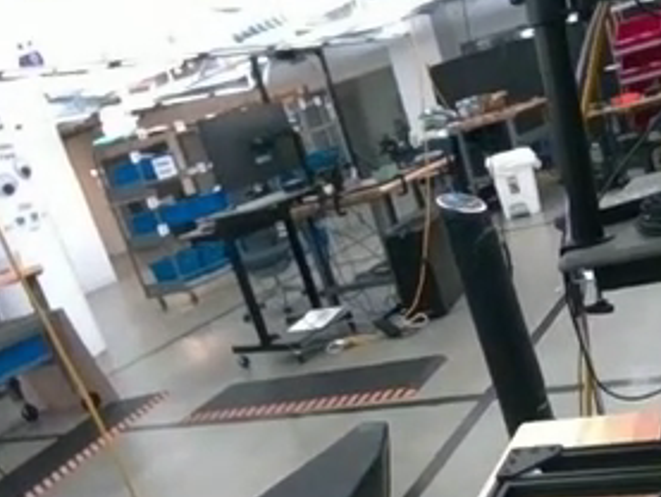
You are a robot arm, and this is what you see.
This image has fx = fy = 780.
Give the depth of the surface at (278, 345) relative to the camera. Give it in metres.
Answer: 4.85 metres
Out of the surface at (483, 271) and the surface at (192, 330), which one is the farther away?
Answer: the surface at (192, 330)
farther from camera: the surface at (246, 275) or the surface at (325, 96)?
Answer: the surface at (325, 96)
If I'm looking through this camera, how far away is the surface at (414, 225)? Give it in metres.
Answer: 4.85 metres
